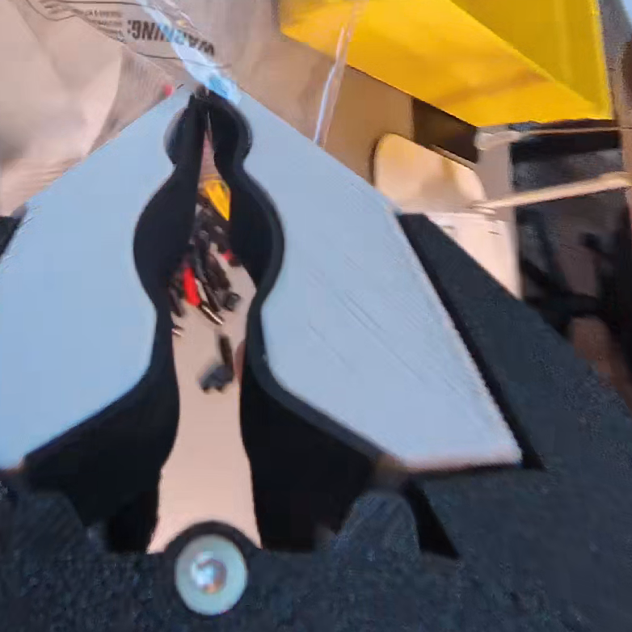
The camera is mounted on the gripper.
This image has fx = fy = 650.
### As seen in the photo, which lies farther from the camera: the spot at pixel (77, 17) or the spot at pixel (104, 359)?
The spot at pixel (77, 17).

### As seen in the photo, which lies farther from the camera: the spot at pixel (106, 230) or the spot at pixel (77, 431)?
The spot at pixel (106, 230).

### As seen in the photo, which lies farther from the camera: the spot at pixel (569, 218) or the spot at pixel (629, 524)?
The spot at pixel (569, 218).

### I want to know how far the spot at pixel (128, 462) is from the camera. No need to be exact.
Approx. 74 mm.

### distance the spot at pixel (106, 230) and the spot at pixel (77, 17)
No need to be exact.
Approx. 68 mm.

